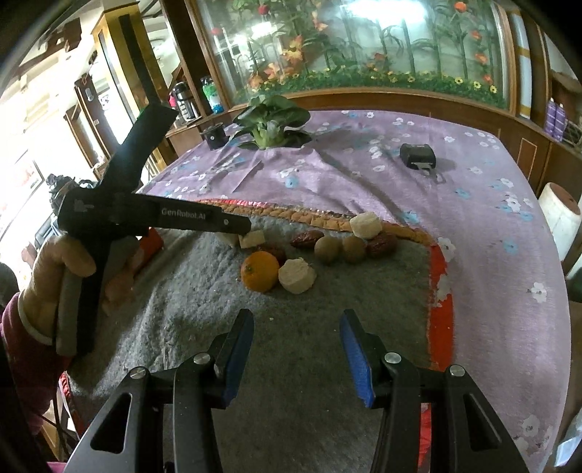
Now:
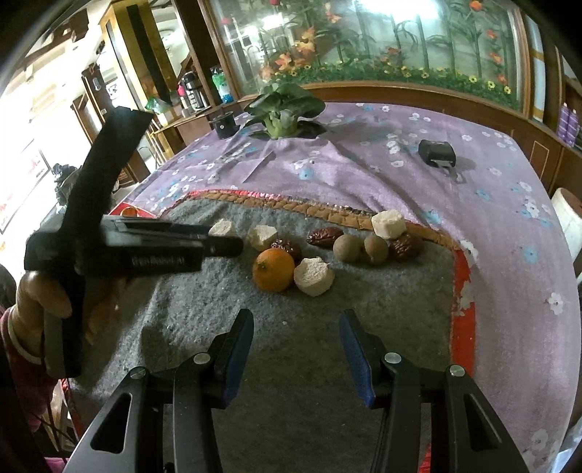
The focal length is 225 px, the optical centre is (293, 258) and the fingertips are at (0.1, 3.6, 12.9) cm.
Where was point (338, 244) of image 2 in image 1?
[318, 245]
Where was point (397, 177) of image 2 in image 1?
[377, 181]
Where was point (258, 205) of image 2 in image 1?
[246, 213]
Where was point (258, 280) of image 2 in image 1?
[246, 282]
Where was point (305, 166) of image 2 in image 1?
[291, 174]
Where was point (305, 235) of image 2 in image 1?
[289, 239]
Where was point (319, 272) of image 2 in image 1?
[301, 271]
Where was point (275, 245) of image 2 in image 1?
[261, 248]
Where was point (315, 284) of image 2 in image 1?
[298, 283]
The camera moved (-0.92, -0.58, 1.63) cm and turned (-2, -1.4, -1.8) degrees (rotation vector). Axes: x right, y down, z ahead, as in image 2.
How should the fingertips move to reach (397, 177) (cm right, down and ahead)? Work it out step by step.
In image 1: (377, 181)
Lens distortion: too large to triangulate
Depth by eye ≈ 24.7 cm
Right of the camera ≈ 13.0 cm
Down from the camera ≈ -10.1 cm
From the fingertips = (right, down, depth) - fingertips = (13.0, -10.1, 24.7) - (0.1, 3.6, 12.9) = (12.9, -13.7, 11.8) cm
Between the fingers? no
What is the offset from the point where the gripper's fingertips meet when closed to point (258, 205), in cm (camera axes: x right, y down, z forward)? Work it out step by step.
In image 1: (246, 213)
Lens distortion: small
Without the rotation = (246, 213) rotated by (2, 1.4, 1.8) degrees = (253, 204)
Disparity in x = 253 - 258 = -5 px, too small to triangulate
Depth by eye ≈ 25.2 cm
Right of the camera ≈ -4.1 cm
Down from the camera ≈ -6.1 cm
From the fingertips = (right, down, depth) - fingertips = (-4.1, -6.1, 25.2) - (0.1, 3.6, 12.9) = (-4.2, -9.7, 12.3) cm
Between the fingers? no
